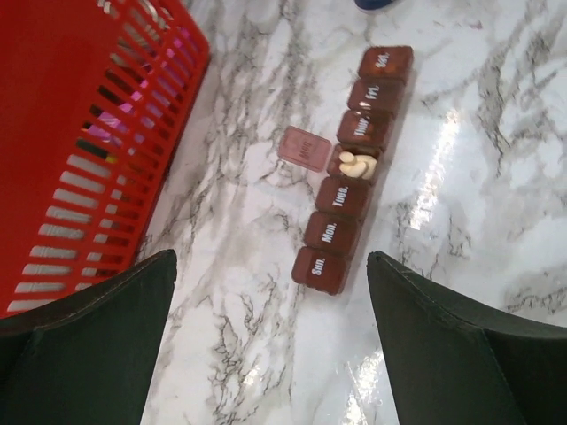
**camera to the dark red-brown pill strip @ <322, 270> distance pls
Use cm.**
25.3 cm.

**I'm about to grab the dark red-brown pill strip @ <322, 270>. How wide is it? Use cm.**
2.7 cm.

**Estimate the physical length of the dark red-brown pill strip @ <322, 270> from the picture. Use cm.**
4.0 cm.

